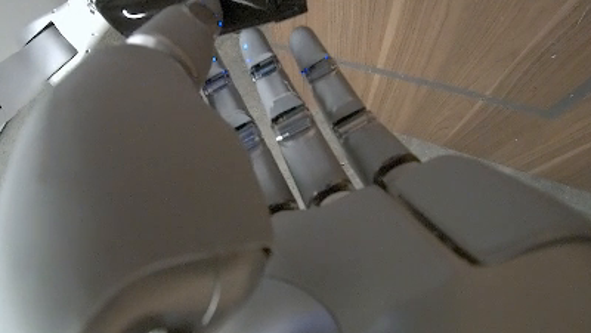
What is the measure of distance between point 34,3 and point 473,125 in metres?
1.25

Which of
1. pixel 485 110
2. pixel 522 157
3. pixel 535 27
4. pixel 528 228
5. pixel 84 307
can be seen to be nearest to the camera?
pixel 84 307

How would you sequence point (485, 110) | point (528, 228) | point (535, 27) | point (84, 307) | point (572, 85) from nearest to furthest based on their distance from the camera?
1. point (84, 307)
2. point (528, 228)
3. point (535, 27)
4. point (572, 85)
5. point (485, 110)

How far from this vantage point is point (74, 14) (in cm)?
42.2

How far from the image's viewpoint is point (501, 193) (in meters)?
0.07

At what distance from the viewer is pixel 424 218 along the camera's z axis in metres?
0.07

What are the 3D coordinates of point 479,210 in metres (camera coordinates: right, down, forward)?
(0.034, 0.007, 0.071)

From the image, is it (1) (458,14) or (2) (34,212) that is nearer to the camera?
(2) (34,212)

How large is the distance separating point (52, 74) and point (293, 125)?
22.01 inches

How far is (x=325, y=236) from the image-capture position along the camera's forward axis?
6.7cm

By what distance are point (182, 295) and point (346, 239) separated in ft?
0.11

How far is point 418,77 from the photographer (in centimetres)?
63.4

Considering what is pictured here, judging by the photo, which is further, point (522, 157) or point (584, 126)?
point (522, 157)

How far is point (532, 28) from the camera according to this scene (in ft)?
1.52

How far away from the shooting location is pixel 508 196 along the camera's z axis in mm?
71

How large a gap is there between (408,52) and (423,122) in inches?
9.07

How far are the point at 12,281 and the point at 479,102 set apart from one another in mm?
714

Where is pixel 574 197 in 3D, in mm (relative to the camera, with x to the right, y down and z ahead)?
(577, 54, 833)

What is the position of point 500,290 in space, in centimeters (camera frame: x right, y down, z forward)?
(3.1, 1.7, 6.0)

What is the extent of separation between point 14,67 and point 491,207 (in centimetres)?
62.8

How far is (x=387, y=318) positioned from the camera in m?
0.06

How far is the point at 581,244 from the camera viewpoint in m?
0.06
